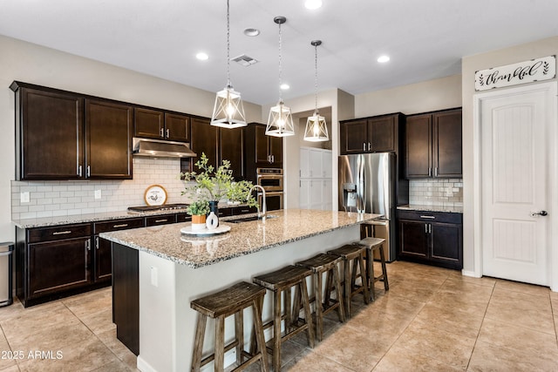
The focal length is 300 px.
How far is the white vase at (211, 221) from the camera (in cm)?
237.9
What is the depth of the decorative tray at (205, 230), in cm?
233.3
